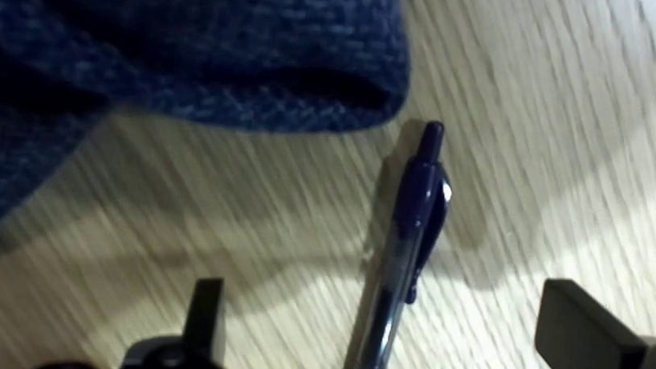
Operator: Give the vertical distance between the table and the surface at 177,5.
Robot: Around 67 mm.
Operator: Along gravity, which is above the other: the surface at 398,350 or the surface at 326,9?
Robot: The surface at 326,9.
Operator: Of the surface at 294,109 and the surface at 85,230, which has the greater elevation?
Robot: The surface at 294,109.
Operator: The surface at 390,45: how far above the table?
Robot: Around 53 mm.
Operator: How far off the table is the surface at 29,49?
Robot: Around 64 mm.
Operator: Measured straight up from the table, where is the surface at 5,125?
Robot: Around 40 mm.
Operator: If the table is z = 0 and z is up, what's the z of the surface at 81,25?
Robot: Around 61 mm.
